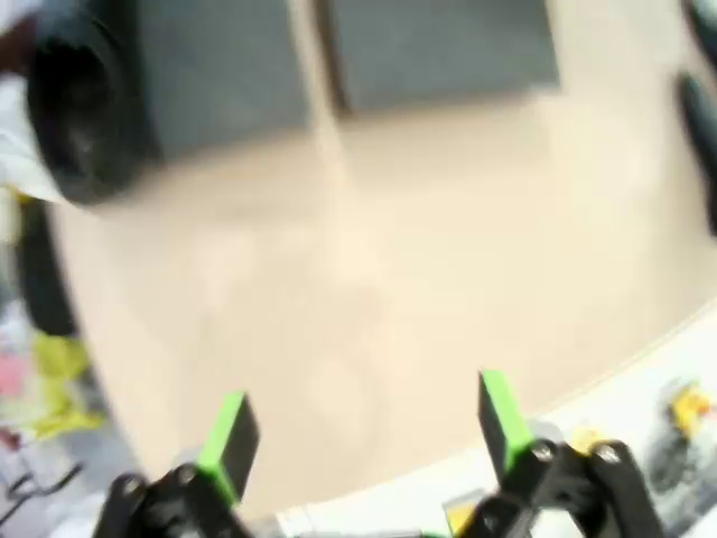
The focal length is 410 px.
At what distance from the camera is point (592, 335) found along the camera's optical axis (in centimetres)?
42.4

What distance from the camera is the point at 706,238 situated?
446mm

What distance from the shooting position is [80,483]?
4.037 ft

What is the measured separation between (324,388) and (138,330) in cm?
19.0

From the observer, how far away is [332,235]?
373 millimetres

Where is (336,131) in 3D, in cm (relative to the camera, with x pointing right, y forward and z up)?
(-2.0, 36.6, 13.5)

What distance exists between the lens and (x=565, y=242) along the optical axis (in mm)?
407

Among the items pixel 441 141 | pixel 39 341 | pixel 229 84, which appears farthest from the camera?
pixel 39 341

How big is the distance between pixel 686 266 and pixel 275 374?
1.820ft

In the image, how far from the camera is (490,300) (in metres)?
0.400

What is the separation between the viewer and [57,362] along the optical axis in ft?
3.475

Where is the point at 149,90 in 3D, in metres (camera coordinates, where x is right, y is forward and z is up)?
(-0.162, 0.265, 0.144)

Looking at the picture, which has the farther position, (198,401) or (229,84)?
(198,401)

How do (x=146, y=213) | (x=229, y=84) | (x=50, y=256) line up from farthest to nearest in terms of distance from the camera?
(x=50, y=256), (x=146, y=213), (x=229, y=84)

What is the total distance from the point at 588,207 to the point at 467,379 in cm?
23.7

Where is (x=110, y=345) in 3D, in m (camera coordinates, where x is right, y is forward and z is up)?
(-0.245, 0.348, -0.069)

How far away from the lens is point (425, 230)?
1.261 feet

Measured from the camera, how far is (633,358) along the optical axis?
43.8 cm

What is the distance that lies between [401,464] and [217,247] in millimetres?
290

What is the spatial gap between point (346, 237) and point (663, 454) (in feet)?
2.609

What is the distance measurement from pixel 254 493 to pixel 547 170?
46.5 cm

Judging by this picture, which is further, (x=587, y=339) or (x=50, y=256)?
(x=50, y=256)

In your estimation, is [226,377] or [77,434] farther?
[77,434]
